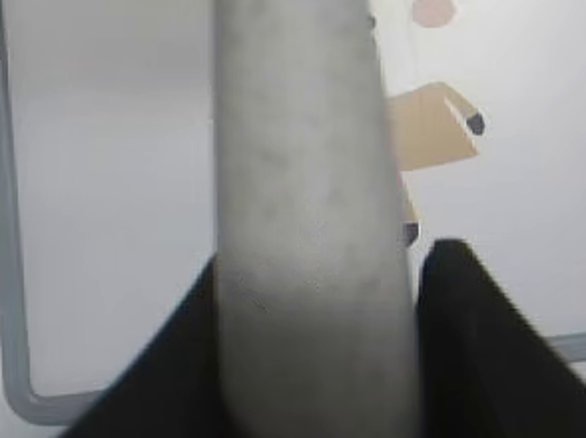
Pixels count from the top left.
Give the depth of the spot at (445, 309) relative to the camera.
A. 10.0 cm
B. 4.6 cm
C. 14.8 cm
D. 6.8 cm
A

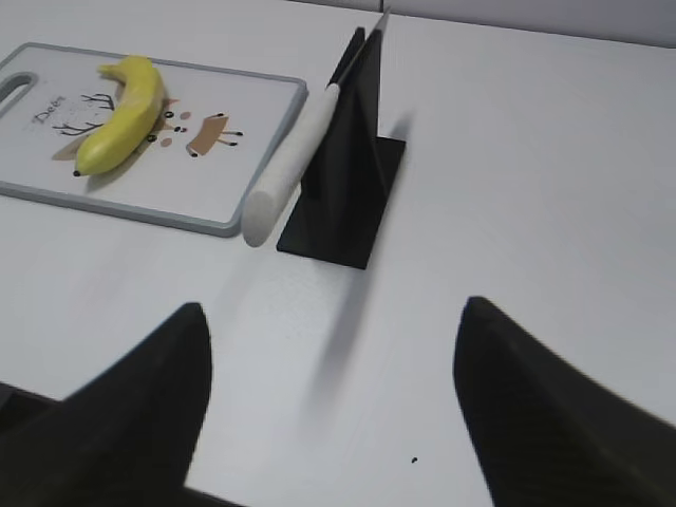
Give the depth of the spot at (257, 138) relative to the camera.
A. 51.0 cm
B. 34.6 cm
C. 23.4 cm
A

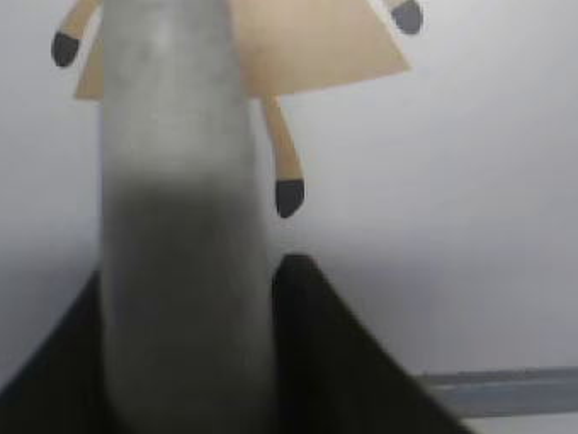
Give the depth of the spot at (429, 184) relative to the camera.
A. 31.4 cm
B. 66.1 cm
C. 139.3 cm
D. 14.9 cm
D

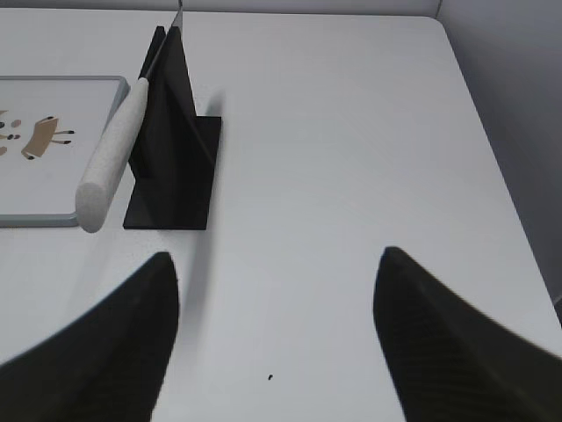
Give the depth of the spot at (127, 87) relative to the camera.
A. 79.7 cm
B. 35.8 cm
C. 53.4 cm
C

